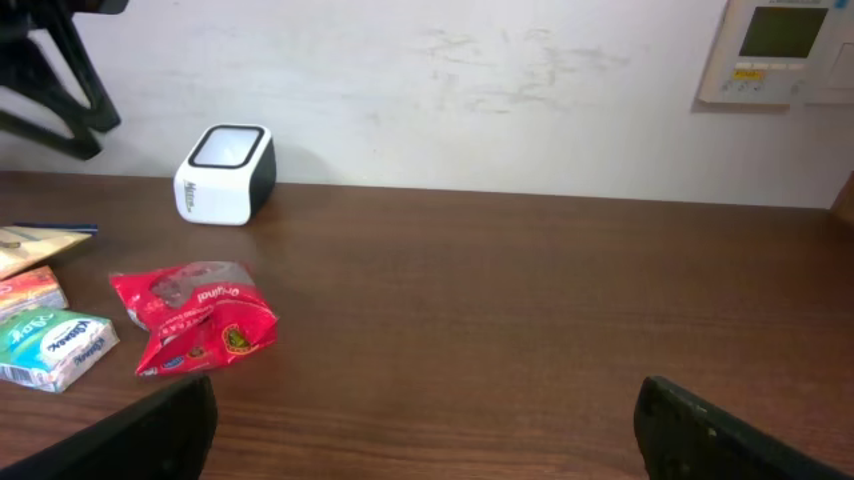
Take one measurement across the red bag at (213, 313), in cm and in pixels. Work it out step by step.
Actual size ≈ 9.5 cm
Edges: (140, 325), (267, 305)
Size in the image = √((267 - 140)² + (325 - 305)²) = 129 px
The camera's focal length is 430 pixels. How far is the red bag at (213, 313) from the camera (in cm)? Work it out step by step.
Distance from the camera = focal length · actual size / size in the image = 430 · 9.5 / 129 = 31.7 cm
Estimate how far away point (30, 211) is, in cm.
52.8
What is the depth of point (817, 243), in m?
0.526
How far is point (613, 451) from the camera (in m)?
0.272
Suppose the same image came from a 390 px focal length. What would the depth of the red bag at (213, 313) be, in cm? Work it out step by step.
Distance from the camera = focal length · actual size / size in the image = 390 · 9.5 / 129 = 28.7 cm
